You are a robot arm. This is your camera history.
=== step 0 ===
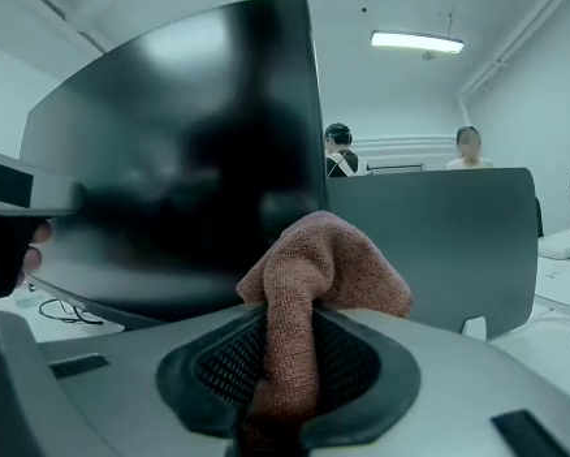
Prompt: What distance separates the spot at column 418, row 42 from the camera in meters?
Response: 1.30 metres

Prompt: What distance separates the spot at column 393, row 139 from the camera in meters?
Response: 2.45 metres

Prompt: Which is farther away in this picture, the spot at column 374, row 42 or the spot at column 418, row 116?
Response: the spot at column 418, row 116

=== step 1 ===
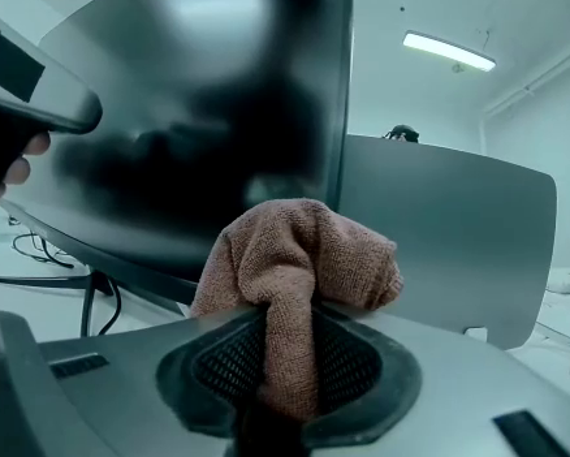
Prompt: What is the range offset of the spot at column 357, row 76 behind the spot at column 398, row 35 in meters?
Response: 0.84 metres

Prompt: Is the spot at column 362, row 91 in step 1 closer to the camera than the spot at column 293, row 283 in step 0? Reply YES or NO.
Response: NO

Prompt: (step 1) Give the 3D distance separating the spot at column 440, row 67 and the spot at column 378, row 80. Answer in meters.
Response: 0.98 metres

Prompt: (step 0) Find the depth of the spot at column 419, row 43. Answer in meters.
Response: 1.31 metres

